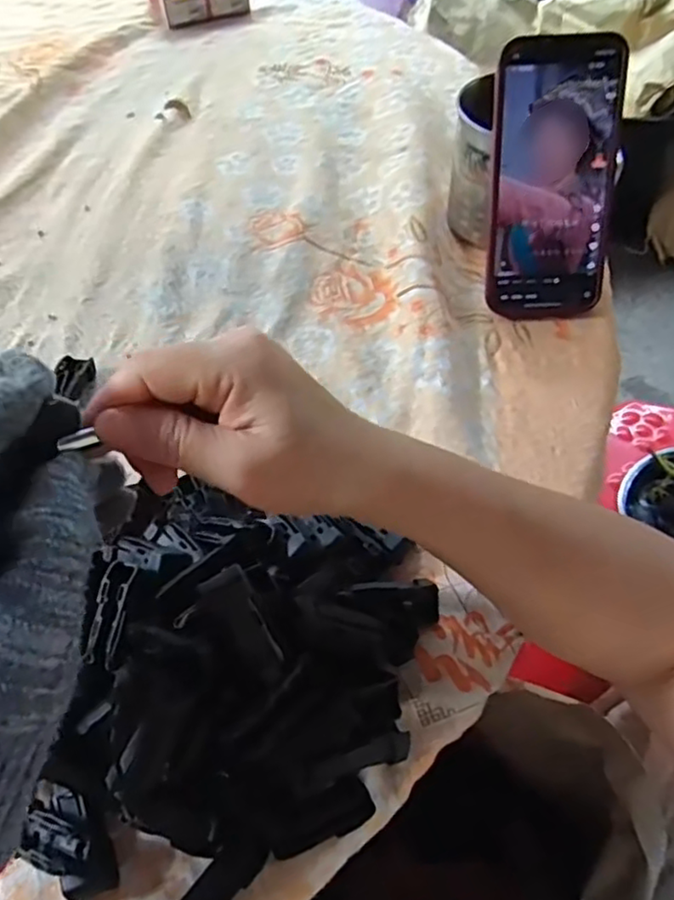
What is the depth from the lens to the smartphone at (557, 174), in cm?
41.6
